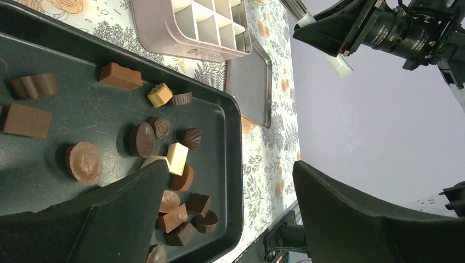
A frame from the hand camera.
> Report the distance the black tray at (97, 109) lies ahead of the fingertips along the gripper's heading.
That'd be 77 mm.
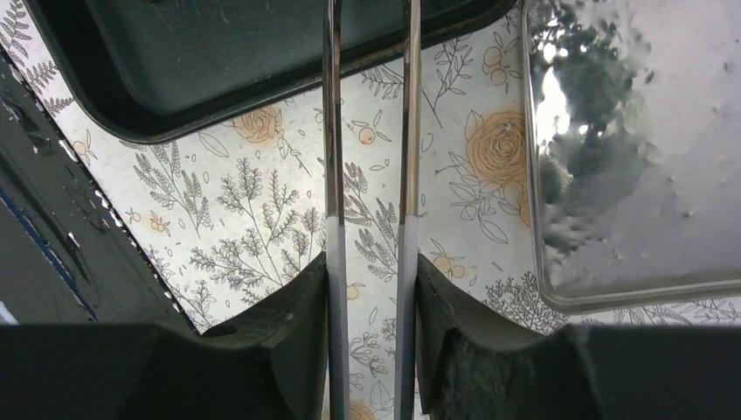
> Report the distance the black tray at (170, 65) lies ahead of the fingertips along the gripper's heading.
That'd be 116 mm.
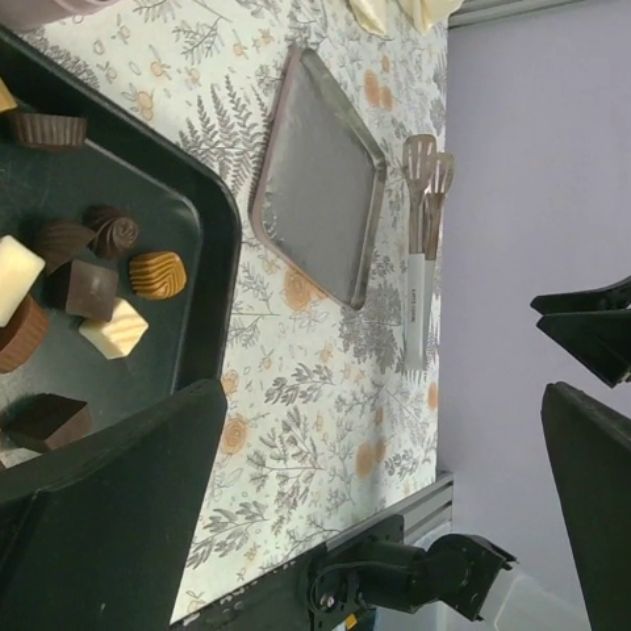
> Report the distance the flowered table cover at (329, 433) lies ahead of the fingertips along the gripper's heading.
That'd be 183 mm.
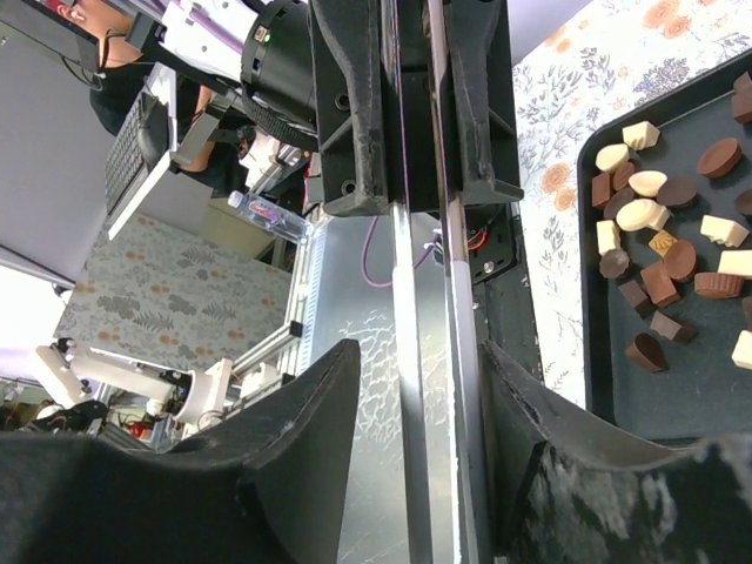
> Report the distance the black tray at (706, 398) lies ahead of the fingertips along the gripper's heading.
That'd be 101 mm.
